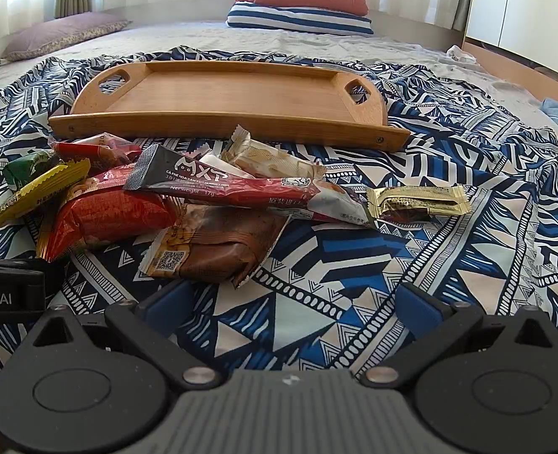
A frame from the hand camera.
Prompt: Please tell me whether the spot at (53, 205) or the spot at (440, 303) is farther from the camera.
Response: spot at (53, 205)

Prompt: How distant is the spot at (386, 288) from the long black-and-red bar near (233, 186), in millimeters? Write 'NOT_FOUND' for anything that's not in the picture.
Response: 98

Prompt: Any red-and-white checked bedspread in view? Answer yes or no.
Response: No

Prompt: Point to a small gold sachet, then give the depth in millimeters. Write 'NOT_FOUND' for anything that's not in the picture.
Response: (418, 200), 200 millimeters

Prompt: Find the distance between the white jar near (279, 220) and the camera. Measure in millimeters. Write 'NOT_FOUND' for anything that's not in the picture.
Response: NOT_FOUND

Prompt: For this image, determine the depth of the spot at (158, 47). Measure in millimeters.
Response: 707

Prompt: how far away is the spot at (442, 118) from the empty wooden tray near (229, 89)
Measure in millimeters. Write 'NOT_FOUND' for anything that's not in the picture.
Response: 297

